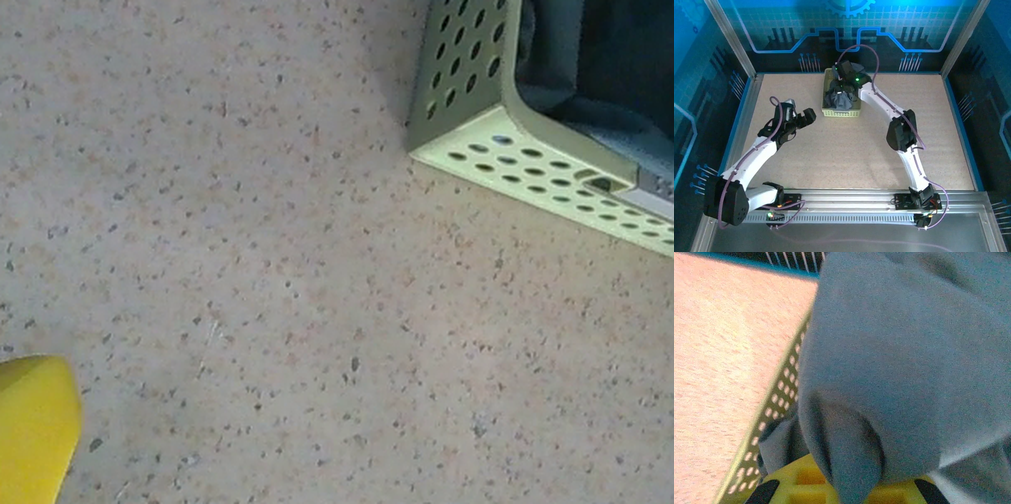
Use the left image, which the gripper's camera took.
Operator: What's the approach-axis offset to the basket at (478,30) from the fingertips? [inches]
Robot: about 7 inches
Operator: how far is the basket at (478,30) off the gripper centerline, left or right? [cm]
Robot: right 3 centimeters
